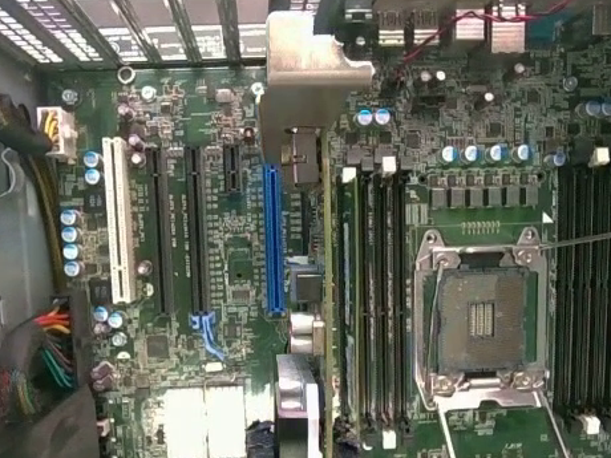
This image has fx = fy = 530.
The estimated width of the empty processor socket is 0.049 meters.
The empty processor socket is at a depth of 0.294 meters.
A string stretched from the empty processor socket near [481, 312] to the gpu near [299, 426] would measure 0.195 meters.
From where the picture was taken, the gpu is about 0.134 meters away.
